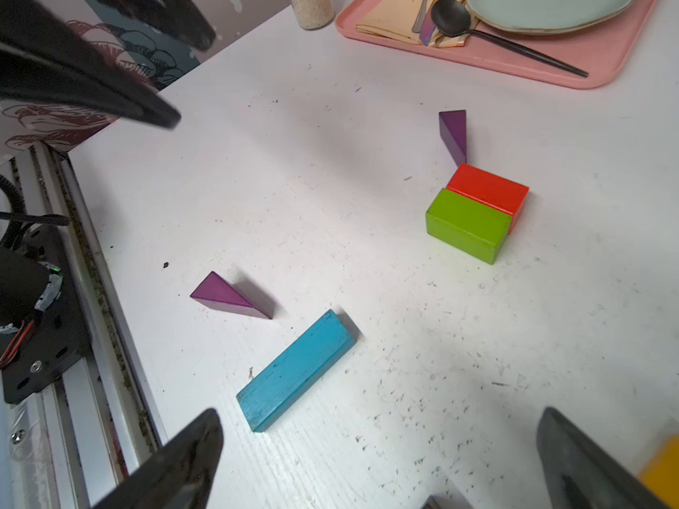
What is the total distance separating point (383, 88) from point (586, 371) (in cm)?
34.4

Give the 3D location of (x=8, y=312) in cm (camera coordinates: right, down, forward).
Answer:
(-30.2, 4.9, 33.6)

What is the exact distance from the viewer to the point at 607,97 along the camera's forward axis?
278 mm

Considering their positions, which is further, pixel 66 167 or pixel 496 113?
pixel 66 167

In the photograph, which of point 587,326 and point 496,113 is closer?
point 587,326

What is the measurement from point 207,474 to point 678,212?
0.334 meters

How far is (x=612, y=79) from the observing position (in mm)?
285

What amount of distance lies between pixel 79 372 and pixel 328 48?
459mm

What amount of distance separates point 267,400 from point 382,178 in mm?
211

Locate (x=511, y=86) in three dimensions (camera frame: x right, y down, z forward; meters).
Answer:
(0.191, -0.174, 0.323)

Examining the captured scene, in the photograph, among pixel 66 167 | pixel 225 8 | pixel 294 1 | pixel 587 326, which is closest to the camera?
pixel 587 326

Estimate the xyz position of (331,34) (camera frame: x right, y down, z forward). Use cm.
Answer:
(-1.1, -31.2, 47.6)

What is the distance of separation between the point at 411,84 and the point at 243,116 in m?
0.226

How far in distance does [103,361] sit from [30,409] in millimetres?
62

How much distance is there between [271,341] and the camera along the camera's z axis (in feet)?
0.901

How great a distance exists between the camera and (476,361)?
216mm

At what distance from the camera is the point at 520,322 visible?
0.713ft

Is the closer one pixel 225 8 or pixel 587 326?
pixel 587 326

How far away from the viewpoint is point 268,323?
0.283 m

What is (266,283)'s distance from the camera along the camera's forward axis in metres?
0.303

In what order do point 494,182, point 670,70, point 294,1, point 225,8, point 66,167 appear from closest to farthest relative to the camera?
1. point 494,182
2. point 670,70
3. point 294,1
4. point 66,167
5. point 225,8

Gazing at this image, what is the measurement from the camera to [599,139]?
0.261 meters

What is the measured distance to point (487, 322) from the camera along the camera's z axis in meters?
0.225
